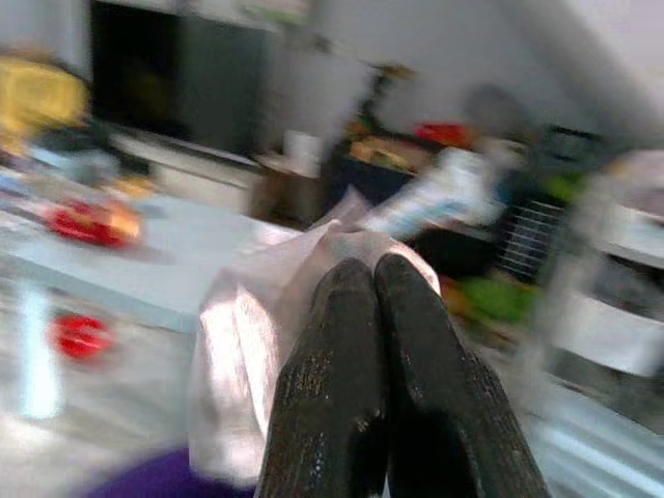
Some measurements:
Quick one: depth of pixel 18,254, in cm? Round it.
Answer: around 88 centimeters
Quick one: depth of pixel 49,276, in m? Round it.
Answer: around 0.89 meters
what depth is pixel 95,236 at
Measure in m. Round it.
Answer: around 0.91 meters
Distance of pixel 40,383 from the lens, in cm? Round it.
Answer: around 97 centimeters
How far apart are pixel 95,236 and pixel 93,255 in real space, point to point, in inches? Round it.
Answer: around 2 inches
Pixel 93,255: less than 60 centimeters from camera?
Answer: no
